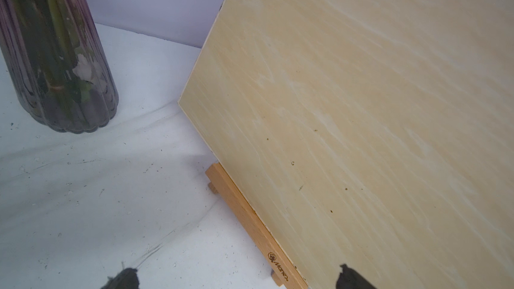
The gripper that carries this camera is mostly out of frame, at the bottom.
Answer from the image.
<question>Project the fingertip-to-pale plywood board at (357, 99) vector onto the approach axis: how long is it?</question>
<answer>11.5 cm</answer>
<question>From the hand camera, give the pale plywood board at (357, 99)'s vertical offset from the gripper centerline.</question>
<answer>up by 5.7 cm</answer>
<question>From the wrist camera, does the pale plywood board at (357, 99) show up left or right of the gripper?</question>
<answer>right</answer>
